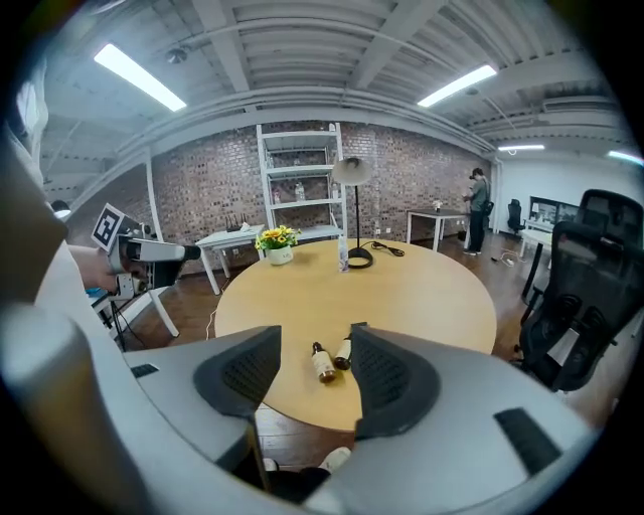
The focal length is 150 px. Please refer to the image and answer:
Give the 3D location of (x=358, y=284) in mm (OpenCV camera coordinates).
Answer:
(140, 110, 516)

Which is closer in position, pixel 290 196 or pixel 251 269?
pixel 251 269

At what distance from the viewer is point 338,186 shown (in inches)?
93.53

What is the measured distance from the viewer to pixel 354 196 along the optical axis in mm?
2540

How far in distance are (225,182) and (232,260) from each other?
1.326 m

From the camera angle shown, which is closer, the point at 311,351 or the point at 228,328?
the point at 311,351

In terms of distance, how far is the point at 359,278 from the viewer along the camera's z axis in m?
0.550

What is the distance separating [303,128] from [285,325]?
2.793m

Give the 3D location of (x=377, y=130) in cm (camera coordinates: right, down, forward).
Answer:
(107.9, -224.4, 222.1)

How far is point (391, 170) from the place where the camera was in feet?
8.160

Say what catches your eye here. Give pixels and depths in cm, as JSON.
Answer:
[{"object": "amber bottles", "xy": [322, 365], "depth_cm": 22.5}]

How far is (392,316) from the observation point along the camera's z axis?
0.351 meters

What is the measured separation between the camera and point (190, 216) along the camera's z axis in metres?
2.151

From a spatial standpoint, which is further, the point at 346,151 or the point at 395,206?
the point at 395,206

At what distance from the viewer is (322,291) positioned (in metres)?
0.498

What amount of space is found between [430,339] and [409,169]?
3.300m

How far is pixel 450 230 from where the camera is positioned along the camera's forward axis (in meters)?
3.130

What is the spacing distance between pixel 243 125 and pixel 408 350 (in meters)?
3.028
